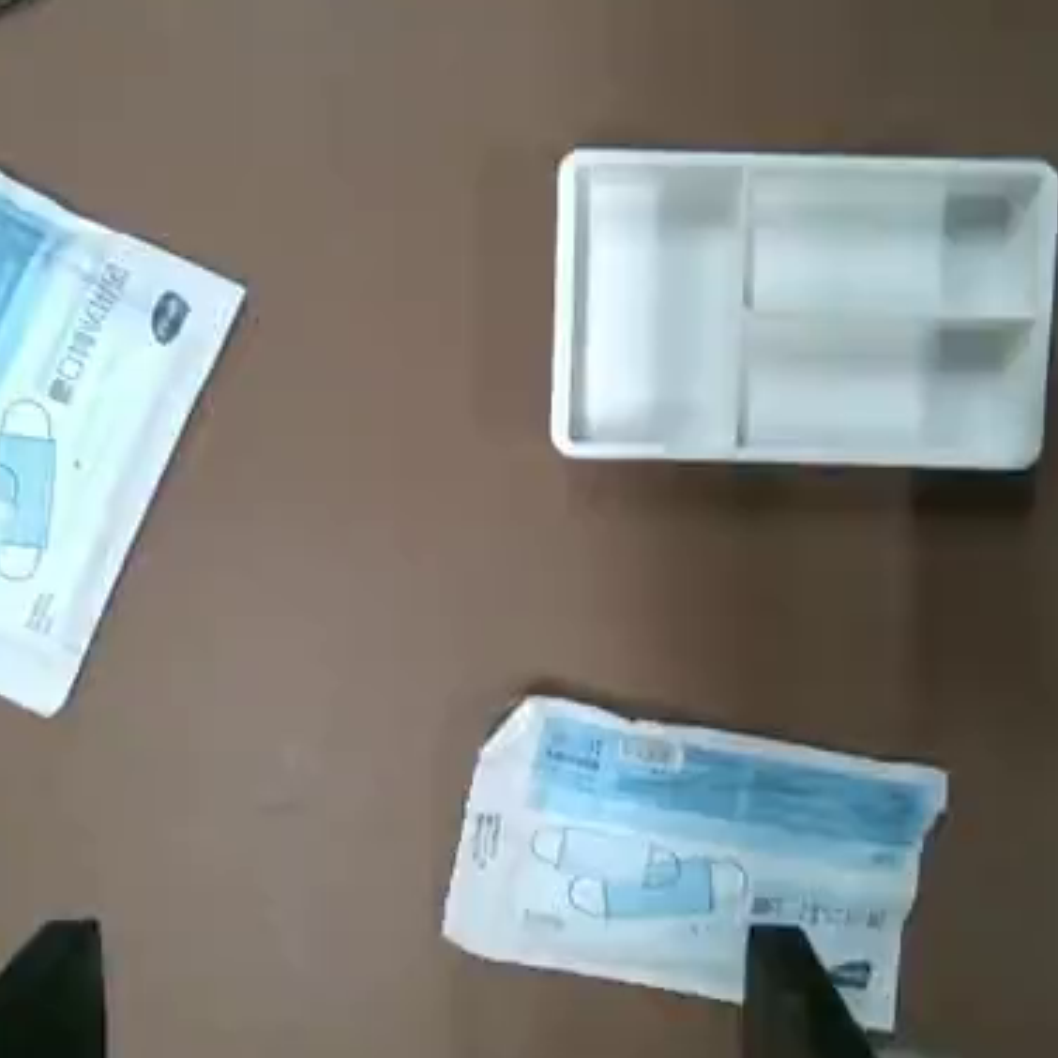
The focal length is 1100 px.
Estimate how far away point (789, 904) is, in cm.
57.1
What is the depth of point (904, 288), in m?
0.55
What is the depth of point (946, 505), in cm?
56.0
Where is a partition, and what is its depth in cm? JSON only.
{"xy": [803, 310], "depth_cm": 54.8}
